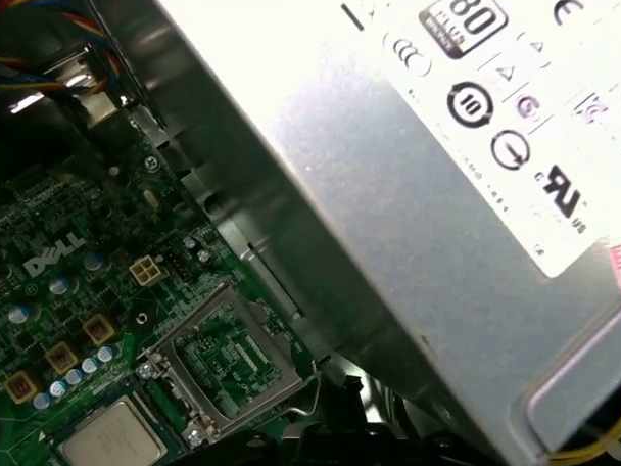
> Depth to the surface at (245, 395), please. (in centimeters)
17.9
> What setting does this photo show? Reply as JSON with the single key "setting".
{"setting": "inside of a desktop computer case"}
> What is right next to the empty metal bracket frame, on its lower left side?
The processor chip is next to the metal bracket frame, on its lower left.
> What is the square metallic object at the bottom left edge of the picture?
It is a computer processor with a silver metal lid.
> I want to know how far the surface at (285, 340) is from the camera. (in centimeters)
18.5
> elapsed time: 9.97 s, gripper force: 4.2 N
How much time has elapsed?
The elapsed time is 9.97 s.
